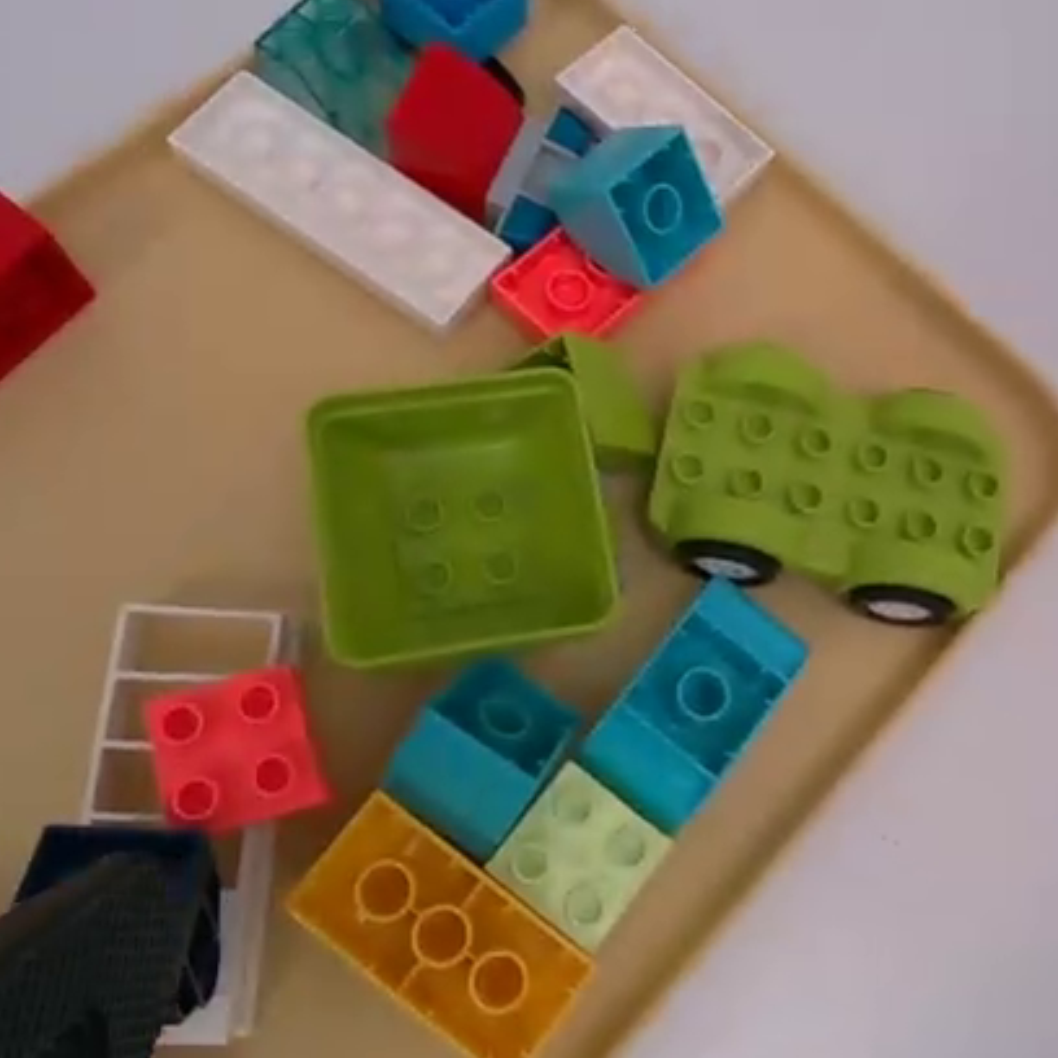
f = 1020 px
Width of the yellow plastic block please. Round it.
Approximately 3 centimeters.
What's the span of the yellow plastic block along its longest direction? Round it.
Approximately 6 centimeters.
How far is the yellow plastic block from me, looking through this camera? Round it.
Approximately 23 centimeters.
